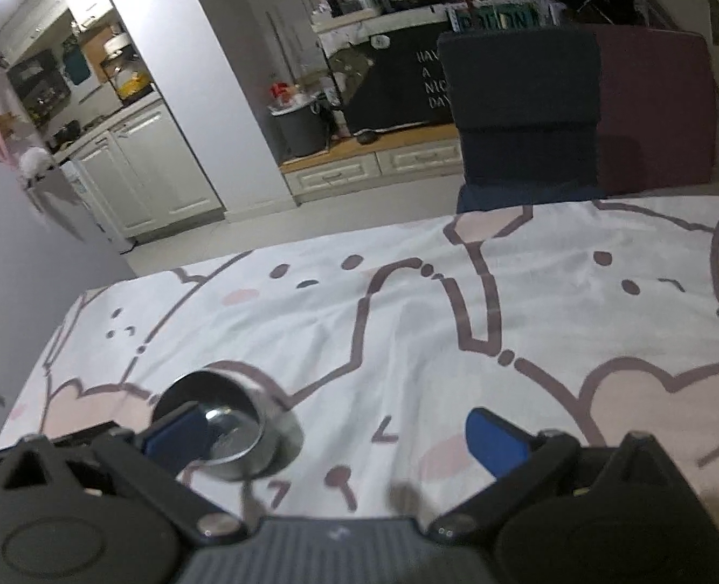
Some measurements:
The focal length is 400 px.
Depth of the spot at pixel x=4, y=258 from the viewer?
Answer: 678 mm
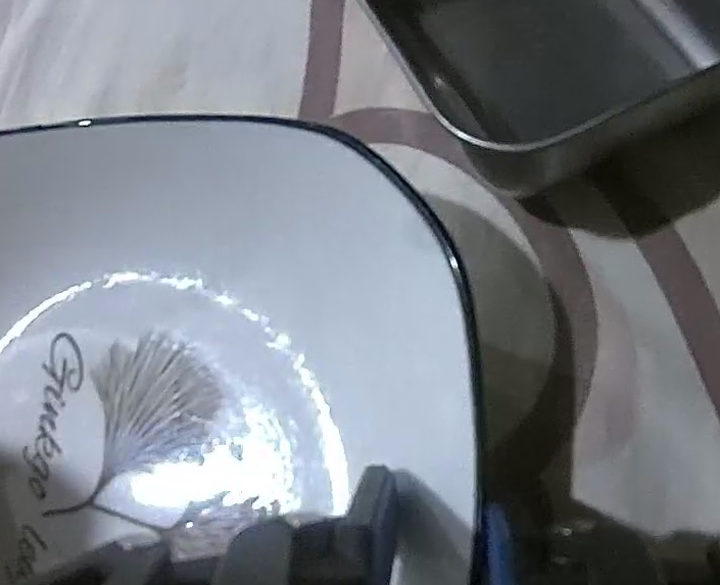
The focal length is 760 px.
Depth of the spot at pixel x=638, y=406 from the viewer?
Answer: 170 mm
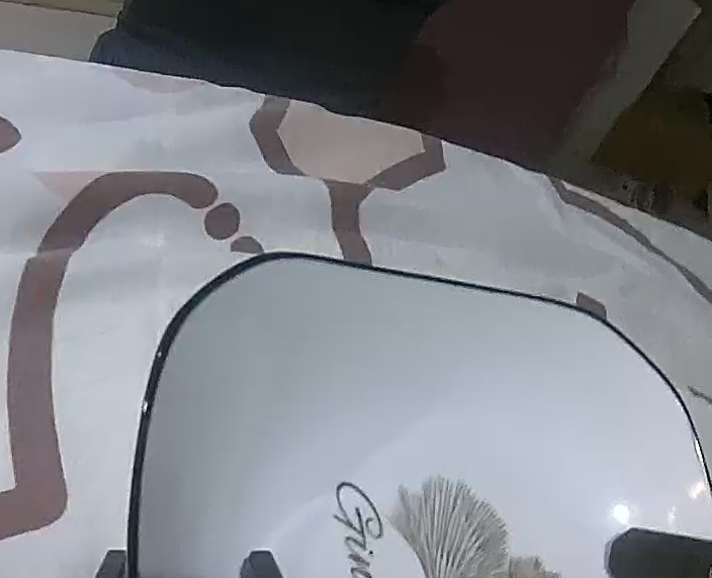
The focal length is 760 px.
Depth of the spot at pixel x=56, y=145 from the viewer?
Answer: 243 mm
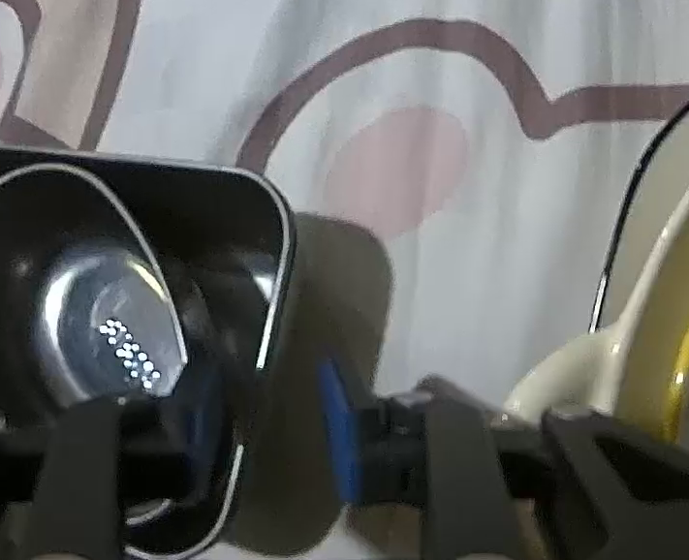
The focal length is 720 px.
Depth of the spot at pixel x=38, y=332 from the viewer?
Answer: 201 mm
